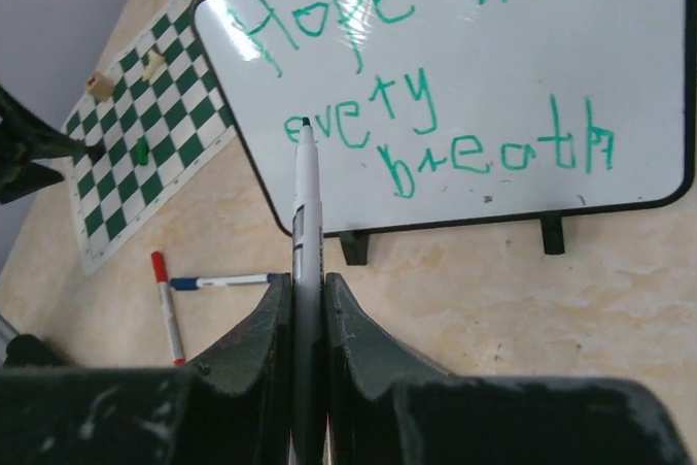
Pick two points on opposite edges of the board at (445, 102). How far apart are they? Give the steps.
True size ≈ 30.1 cm
Opposite edges: (228, 102), (693, 102)
Size in the image = 693 − 228 = 465 px
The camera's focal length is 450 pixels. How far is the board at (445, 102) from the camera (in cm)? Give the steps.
Depth = focal length × true size / size in the image = 450 × 30.1 / 465 = 29.1 cm
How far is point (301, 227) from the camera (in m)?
0.136
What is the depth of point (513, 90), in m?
0.269
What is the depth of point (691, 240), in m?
0.276
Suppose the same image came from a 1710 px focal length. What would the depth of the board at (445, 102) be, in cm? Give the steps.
Depth = focal length × true size / size in the image = 1710 × 30.1 / 465 = 110.7 cm
